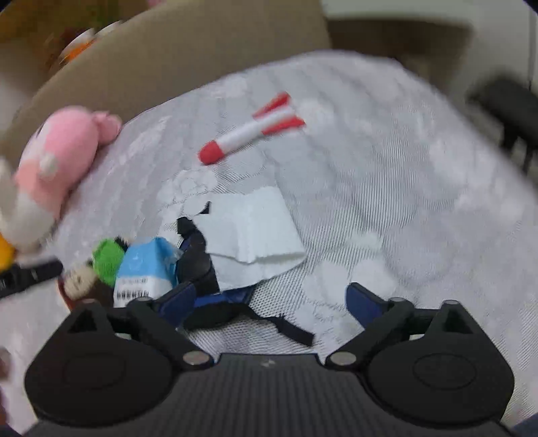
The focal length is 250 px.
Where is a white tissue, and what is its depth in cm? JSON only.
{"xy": [255, 231], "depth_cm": 26.5}
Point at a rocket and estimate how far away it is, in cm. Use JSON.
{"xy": [248, 131], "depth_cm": 37.3}
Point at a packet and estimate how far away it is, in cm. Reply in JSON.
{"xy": [145, 269], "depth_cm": 22.2}
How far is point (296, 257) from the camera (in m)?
0.24
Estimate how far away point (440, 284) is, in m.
0.18
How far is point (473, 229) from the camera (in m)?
0.20
